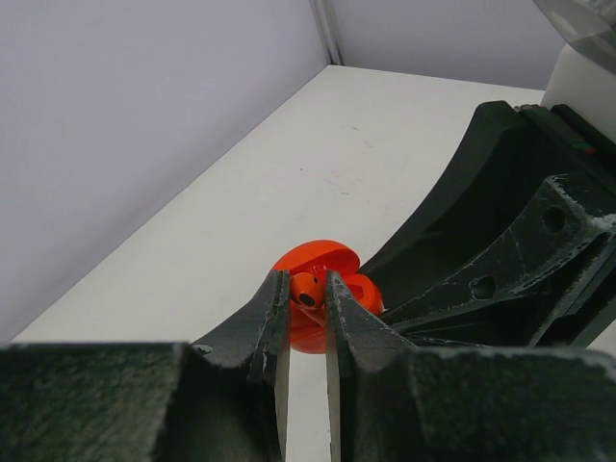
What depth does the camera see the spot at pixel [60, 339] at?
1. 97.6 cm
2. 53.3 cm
2.
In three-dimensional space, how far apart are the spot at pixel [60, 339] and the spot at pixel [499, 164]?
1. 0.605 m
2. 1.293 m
1.
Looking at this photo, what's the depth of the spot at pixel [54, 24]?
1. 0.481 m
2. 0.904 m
1.
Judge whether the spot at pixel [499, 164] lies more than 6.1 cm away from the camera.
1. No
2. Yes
2.
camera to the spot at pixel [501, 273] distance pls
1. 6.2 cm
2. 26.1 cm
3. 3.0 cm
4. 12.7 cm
4.
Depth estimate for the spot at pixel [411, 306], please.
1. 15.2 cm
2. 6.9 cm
1.
